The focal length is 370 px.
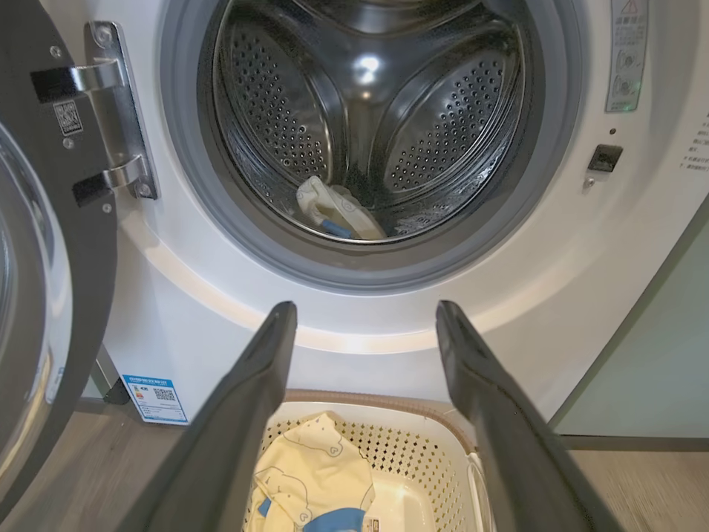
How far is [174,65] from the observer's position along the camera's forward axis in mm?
273

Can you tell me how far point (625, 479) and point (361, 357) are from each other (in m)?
0.52

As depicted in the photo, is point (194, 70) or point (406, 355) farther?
point (406, 355)

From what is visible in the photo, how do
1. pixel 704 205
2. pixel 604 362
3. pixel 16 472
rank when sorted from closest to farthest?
pixel 16 472
pixel 704 205
pixel 604 362

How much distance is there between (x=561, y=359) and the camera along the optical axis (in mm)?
430

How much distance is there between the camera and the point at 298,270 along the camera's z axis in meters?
0.40

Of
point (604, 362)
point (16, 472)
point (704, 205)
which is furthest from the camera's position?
point (604, 362)

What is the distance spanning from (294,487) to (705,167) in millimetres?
555

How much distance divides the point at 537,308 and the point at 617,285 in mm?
81

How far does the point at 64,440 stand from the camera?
55.9cm

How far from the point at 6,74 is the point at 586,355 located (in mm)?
571

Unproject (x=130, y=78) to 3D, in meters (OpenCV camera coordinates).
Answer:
(-0.176, -0.147, 0.279)

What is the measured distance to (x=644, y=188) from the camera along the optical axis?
29.3 cm

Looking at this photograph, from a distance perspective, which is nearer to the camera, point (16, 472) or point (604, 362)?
point (16, 472)

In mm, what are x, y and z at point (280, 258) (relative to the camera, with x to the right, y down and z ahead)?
(-79, -8, 386)

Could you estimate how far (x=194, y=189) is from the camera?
34.0 centimetres

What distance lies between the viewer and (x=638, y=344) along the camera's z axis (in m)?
0.41

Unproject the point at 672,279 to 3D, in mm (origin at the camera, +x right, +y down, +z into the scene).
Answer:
(323, 14, 348)

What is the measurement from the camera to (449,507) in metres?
0.46

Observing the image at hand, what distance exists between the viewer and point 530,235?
0.35 m

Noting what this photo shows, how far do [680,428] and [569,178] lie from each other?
1.616 ft

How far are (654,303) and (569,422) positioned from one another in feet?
0.77

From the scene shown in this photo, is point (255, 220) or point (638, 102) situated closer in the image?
point (638, 102)
